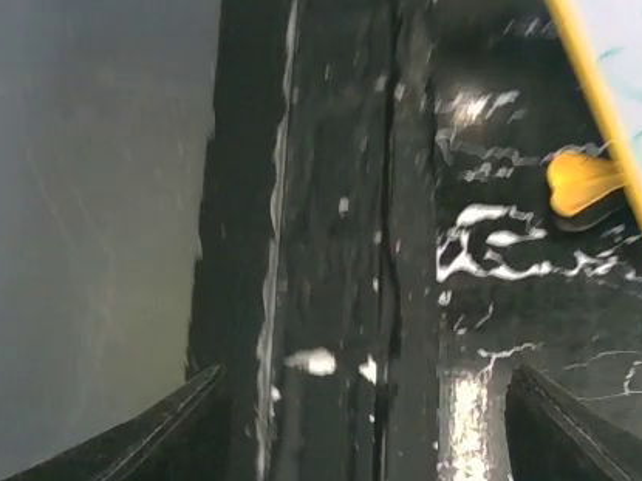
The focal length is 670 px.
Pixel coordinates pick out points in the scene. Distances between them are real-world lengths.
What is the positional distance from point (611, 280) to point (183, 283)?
24.6 centimetres

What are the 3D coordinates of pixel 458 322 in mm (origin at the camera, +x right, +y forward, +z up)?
(71, 339, -42)

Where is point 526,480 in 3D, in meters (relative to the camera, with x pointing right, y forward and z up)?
(0.039, 0.121, -0.045)

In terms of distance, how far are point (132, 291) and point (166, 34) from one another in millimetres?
184

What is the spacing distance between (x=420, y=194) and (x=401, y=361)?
93 millimetres

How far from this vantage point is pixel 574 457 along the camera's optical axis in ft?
0.30

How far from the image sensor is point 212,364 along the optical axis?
0.39 m

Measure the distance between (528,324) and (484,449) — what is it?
0.07 metres

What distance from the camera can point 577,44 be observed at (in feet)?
0.82

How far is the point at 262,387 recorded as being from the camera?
1.223 feet

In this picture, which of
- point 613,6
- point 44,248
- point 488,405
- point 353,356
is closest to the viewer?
point 613,6

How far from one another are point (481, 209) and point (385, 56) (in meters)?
0.12

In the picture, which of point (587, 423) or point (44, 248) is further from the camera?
point (44, 248)

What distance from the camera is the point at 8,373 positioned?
0.45 metres

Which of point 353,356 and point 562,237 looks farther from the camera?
point 353,356

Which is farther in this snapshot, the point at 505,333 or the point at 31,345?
the point at 31,345

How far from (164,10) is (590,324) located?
1.189 ft

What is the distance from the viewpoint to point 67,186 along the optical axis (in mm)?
482

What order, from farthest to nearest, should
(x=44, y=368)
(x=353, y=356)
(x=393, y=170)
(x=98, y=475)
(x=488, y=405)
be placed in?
1. (x=44, y=368)
2. (x=393, y=170)
3. (x=353, y=356)
4. (x=488, y=405)
5. (x=98, y=475)

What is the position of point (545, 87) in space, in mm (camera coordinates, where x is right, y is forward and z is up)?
(121, 359, 82)

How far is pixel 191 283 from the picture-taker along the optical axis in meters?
0.41

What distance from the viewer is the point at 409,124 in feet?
1.27

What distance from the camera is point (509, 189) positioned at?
35.0 cm
